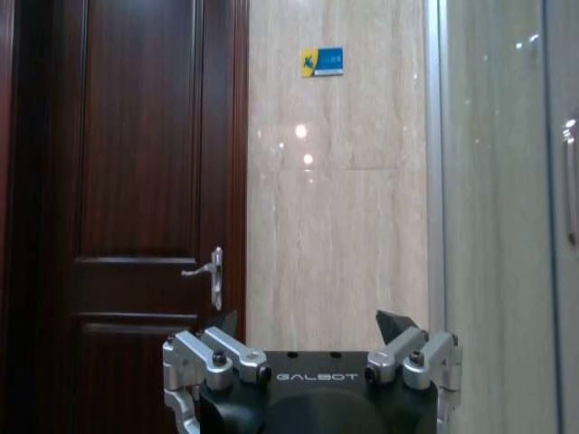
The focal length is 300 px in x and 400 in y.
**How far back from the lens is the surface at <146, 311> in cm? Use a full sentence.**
The surface at <146, 311> lies at roughly 91.8 centimeters from the camera.

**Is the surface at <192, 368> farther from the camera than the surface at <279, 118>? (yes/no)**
No

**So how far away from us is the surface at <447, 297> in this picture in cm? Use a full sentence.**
The camera depth at the surface at <447, 297> is 72.3 centimeters.

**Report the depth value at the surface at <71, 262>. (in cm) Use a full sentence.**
The camera depth at the surface at <71, 262> is 95.0 centimeters.

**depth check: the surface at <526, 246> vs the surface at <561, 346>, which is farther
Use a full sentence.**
Between the surface at <561, 346> and the surface at <526, 246>, the one that lies farther from the camera is the surface at <526, 246>.

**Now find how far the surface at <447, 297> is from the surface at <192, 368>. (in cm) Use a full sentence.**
Between the surface at <192, 368> and the surface at <447, 297>, the distance is 73.0 centimeters.

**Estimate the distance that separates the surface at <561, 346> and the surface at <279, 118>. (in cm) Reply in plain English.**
Straight-line distance, the surface at <561, 346> to the surface at <279, 118>: 68.7 centimeters.

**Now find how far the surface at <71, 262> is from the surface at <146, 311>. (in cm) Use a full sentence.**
Measured in 3D, the distance from the surface at <146, 311> to the surface at <71, 262> is 28.5 centimeters.

